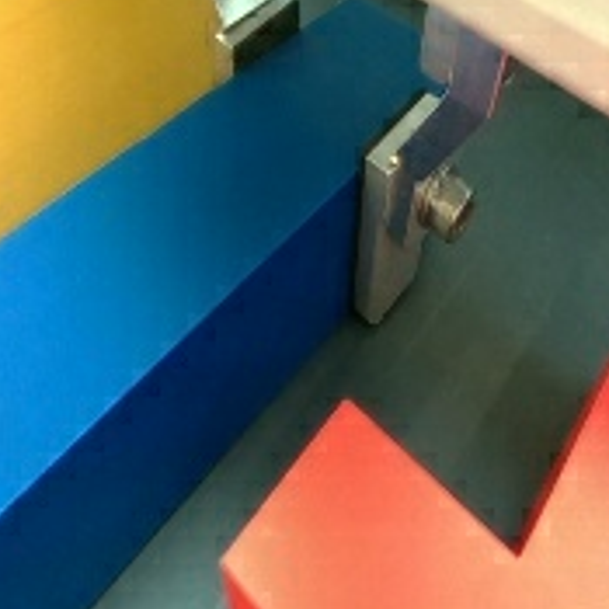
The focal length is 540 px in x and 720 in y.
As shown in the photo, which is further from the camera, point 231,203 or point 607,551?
point 231,203

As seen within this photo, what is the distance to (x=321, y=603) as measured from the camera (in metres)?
0.075

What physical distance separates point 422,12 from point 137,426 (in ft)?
0.624

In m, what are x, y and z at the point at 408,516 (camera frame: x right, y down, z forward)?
(0.016, 0.024, 0.082)

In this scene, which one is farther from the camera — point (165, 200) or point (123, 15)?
point (123, 15)

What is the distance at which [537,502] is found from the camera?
0.111 metres

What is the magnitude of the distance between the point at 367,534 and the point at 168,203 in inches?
2.51

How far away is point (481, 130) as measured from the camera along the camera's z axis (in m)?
0.186

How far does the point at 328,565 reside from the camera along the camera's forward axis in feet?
0.257

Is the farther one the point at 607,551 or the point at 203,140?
the point at 203,140

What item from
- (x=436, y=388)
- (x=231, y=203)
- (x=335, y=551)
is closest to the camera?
(x=335, y=551)

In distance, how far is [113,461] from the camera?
8.9cm

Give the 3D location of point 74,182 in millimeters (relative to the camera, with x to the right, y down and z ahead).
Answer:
(-66, -26, 156)

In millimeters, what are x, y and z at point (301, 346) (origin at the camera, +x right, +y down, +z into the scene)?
(-1, 7, 128)

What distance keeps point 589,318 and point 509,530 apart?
0.056 metres

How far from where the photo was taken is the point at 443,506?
8.4 centimetres

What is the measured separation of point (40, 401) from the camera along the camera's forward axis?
8.6 centimetres

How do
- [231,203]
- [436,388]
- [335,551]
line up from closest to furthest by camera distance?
[335,551] < [231,203] < [436,388]

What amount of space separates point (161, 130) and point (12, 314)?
4.6 cm

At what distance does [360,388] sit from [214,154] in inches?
2.10

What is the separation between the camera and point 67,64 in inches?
5.53

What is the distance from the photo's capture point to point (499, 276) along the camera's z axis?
15.2 cm

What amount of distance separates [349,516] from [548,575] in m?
0.030
